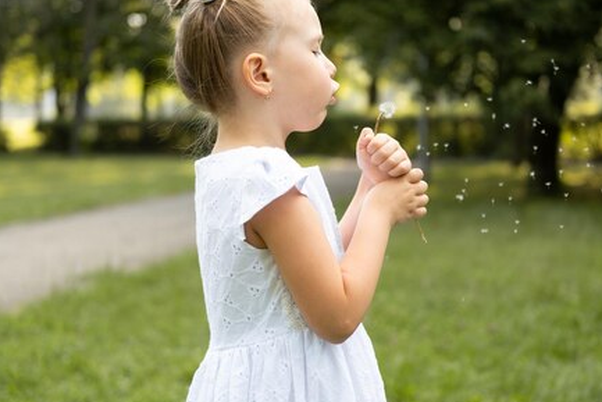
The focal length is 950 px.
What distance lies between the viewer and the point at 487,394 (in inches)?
180

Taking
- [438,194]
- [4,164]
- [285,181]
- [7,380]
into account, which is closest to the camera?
[285,181]

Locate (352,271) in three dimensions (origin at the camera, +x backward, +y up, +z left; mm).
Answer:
(-1831, -137, -99)

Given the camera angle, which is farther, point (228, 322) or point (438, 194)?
point (438, 194)

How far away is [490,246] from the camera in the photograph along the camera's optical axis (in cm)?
880

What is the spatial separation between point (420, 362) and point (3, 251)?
18.1ft

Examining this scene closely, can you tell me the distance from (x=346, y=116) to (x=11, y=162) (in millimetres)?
9038

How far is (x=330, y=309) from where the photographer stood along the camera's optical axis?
1.80m

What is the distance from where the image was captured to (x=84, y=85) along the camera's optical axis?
2749 centimetres

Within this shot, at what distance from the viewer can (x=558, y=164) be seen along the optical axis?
14.2 meters

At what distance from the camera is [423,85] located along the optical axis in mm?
11134

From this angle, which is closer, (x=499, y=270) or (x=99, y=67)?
(x=499, y=270)

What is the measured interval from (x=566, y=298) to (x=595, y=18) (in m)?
5.37

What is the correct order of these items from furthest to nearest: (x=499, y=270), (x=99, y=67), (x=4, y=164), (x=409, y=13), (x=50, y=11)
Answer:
(x=99, y=67) > (x=4, y=164) > (x=50, y=11) > (x=409, y=13) > (x=499, y=270)

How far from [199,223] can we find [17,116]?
6509 centimetres

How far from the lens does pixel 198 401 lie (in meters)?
1.98

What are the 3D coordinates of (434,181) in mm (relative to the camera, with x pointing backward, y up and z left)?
(-16811, 346, -2374)

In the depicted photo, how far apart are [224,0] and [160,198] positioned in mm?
13095

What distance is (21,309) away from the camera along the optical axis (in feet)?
20.9

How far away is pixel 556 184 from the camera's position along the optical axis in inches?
526

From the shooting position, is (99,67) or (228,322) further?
(99,67)

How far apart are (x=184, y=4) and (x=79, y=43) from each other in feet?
94.1

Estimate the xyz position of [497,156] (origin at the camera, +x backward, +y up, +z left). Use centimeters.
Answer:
(-2302, 109, -479)
